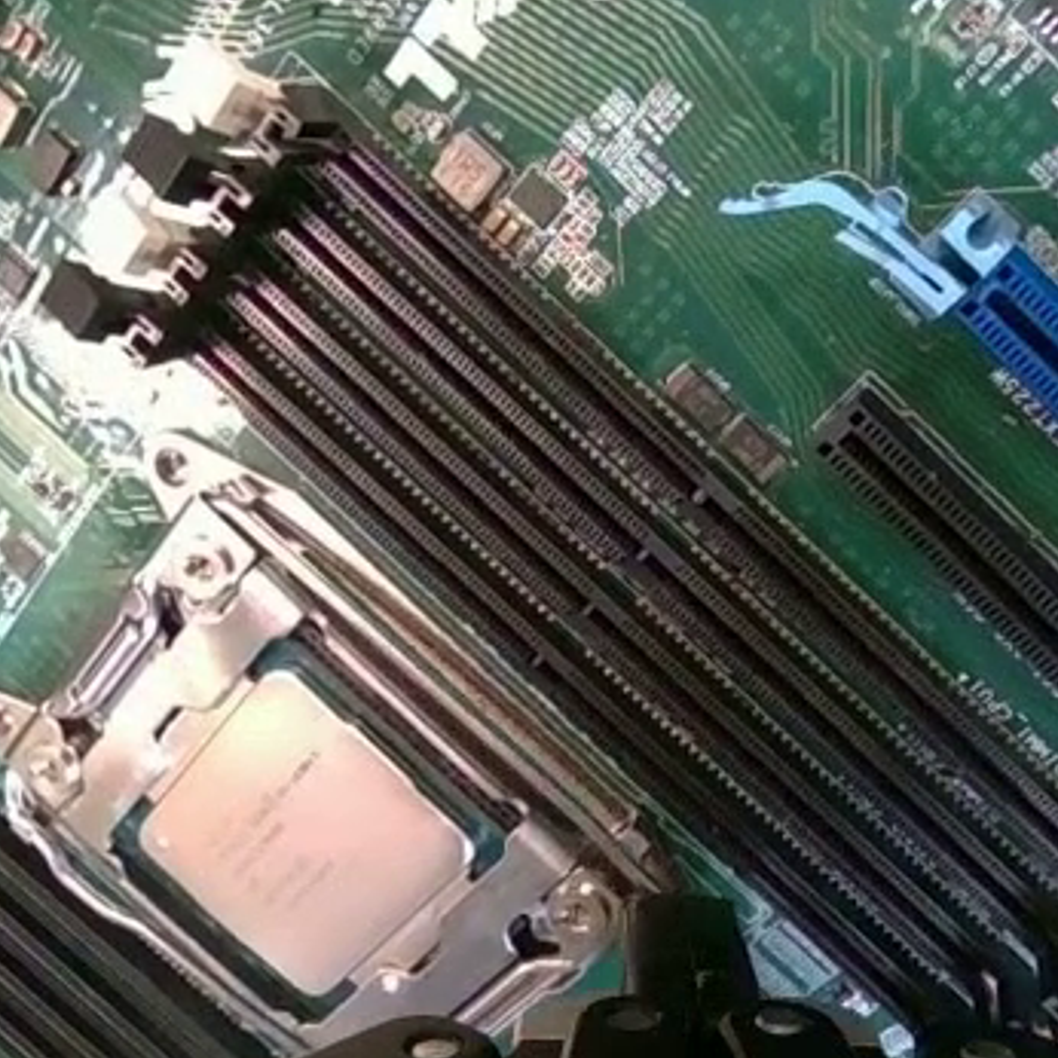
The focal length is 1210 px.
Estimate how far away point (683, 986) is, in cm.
12.3
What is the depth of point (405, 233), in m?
0.140
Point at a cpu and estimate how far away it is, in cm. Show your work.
Position in the image: (292, 836)
Endpoints: (189, 743), (400, 934)
Size in pixels = sqrt((400 - 189)**2 + (934 - 743)**2) = 285 px
Actual size ~ 4.1 cm
Distance = focal length * actual size / size in pixels = 1210 * 4.1 / 285 = 17.4 cm
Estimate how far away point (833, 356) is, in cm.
13.9
